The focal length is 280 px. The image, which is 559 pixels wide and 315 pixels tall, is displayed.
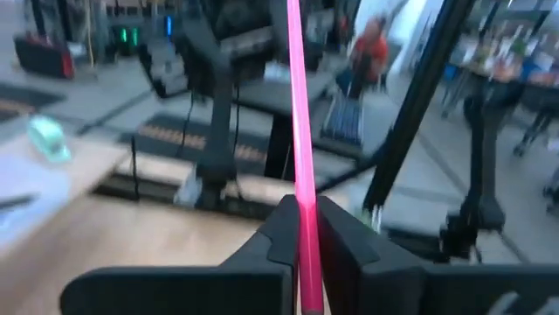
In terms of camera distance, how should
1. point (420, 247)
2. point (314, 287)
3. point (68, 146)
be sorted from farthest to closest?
point (420, 247) > point (68, 146) > point (314, 287)

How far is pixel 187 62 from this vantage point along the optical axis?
0.779ft

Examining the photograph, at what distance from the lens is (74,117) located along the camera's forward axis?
2.598 metres

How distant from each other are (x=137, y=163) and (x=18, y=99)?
292.8cm

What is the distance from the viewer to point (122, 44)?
4.322 meters

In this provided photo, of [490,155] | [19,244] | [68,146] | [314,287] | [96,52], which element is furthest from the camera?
[96,52]

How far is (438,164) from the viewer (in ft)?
10.712

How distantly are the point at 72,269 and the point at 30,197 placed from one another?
163mm

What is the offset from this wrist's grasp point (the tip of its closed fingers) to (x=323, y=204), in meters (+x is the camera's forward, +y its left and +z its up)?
(-0.013, -0.004, 0.004)

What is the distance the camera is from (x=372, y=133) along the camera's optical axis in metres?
1.080

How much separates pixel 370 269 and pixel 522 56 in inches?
212.63

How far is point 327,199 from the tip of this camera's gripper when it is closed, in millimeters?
11

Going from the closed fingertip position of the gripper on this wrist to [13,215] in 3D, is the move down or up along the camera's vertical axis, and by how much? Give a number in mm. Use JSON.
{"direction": "down", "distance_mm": 53}

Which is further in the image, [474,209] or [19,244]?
[474,209]

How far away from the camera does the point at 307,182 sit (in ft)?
0.331

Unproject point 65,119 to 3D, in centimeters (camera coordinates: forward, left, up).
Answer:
(253.9, 195.7, 36.9)

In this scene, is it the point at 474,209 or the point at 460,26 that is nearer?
the point at 460,26

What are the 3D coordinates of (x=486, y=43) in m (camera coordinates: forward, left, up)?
(4.455, -3.255, 1.859)

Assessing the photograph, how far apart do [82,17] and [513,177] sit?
5768 millimetres

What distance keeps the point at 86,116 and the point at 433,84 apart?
304.3 cm

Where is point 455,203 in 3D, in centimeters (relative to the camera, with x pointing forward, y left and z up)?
(257.8, -159.7, -39.6)

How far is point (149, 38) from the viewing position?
240 millimetres

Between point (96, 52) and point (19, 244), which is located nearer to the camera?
point (19, 244)

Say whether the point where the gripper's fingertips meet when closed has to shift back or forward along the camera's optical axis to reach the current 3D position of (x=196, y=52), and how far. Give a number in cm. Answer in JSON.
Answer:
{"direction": "forward", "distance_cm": 11.7}

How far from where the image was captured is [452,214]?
68.4 centimetres

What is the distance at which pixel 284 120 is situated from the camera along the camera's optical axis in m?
1.000

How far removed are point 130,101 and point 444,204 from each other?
334.3 centimetres
